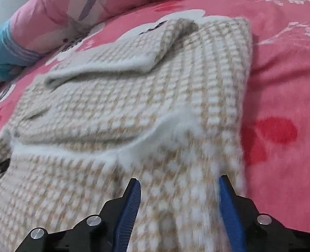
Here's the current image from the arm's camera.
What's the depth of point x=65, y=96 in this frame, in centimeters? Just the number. 23.3
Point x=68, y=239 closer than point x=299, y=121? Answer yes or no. yes
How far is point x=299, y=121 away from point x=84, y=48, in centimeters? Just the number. 51.0
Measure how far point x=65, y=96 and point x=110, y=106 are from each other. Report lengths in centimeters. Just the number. 7.7
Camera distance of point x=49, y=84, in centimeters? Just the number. 29.9
